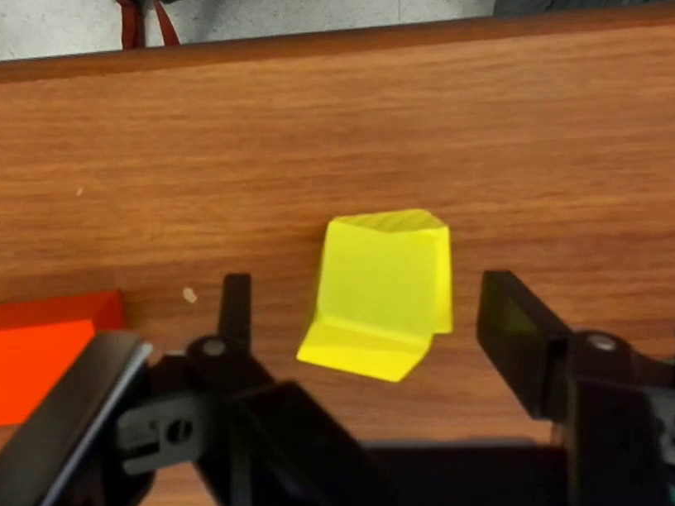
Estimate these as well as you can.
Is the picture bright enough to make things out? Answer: Yes, it's well lit
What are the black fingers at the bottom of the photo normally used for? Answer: Gripping and picking up objects
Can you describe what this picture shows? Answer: A black gripper is positioned over a wood-grain surface with a folded-looking yellow object between its fingers and an orange-red block at the left edge.
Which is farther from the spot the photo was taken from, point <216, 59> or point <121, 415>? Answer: point <216, 59>
